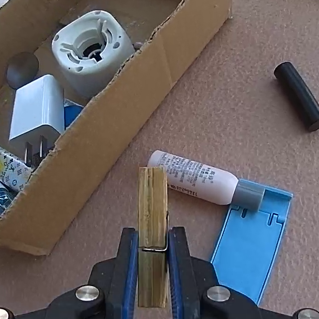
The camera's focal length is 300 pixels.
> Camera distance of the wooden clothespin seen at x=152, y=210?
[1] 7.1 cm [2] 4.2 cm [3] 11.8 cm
3
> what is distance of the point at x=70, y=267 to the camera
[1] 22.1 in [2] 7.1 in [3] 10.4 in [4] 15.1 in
2
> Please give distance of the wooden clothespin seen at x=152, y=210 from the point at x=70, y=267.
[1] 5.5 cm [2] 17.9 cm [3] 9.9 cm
3
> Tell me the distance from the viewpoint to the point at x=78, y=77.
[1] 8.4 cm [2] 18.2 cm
2
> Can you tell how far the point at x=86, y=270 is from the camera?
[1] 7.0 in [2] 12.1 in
1
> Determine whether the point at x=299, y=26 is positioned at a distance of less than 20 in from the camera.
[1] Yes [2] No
1
